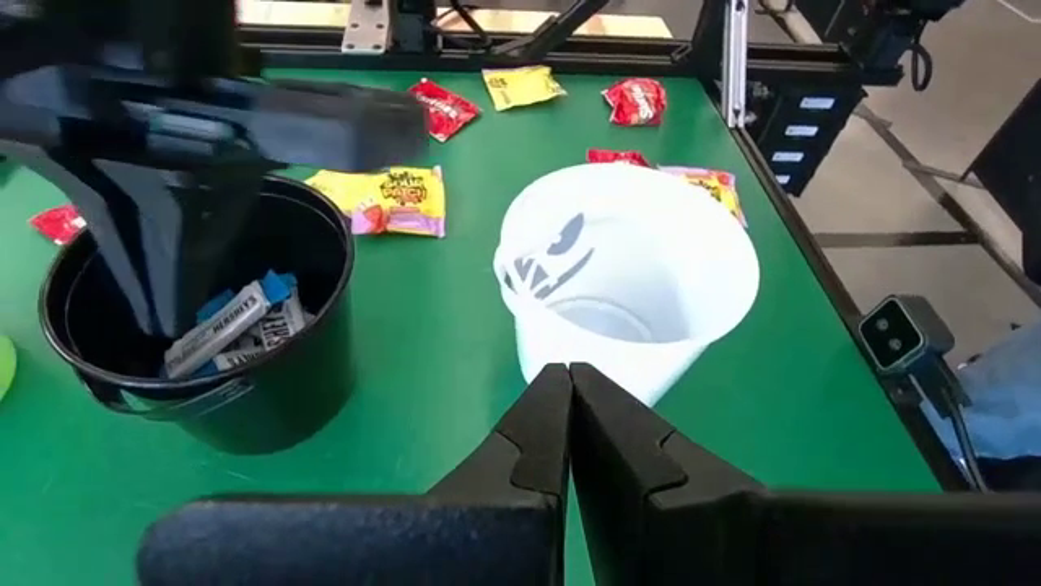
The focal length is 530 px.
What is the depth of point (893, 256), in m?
1.750
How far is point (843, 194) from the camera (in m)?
1.936
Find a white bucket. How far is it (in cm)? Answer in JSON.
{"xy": [627, 266], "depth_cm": 39.2}
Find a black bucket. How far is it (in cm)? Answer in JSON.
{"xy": [254, 407], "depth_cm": 26.2}
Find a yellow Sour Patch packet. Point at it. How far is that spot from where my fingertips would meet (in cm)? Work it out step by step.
Where the fingertips would meet: at (573, 389), depth ≈ 11.0 cm
Yellow Sour Patch packet: at (522, 87), depth ≈ 60.8 cm
Ahead = object depth - fingertip depth = 60.8 - 11.0 = 49.8 cm
Right of the fingertips ≈ -1.2 cm
Down from the fingertips ≈ -26.2 cm
Distance = √(ahead² + right² + down²) = √(49.8² + (-1.2)² + (-26.2)²) = 56.3 cm
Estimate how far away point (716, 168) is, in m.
0.549
